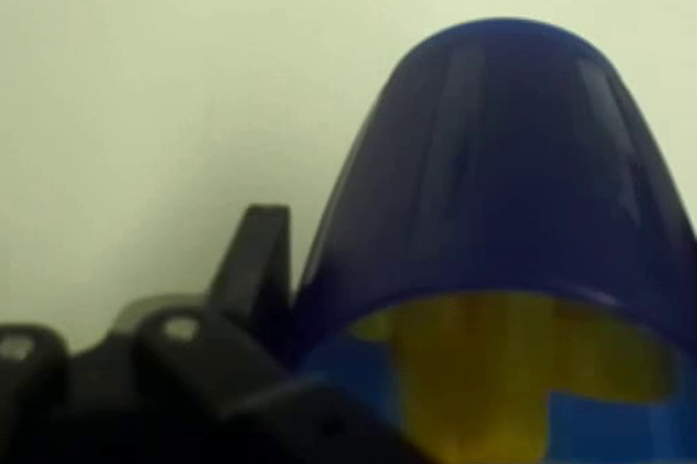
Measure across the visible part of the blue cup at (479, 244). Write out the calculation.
Real size ≈ 5.7 cm
Endpoints: (314, 244), (696, 244)
Size in the image = 696 - 314 = 382 px
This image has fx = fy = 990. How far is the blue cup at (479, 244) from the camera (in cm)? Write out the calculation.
Depth = focal length * real size / size in the image = 990 * 5.7 / 382 = 14.8 cm
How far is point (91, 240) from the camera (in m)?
0.250
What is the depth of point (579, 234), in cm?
13.8
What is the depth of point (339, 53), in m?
0.276
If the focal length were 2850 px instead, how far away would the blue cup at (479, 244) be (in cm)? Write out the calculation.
Depth = focal length * real size / size in the image = 2850 * 5.7 / 382 = 42.5 cm
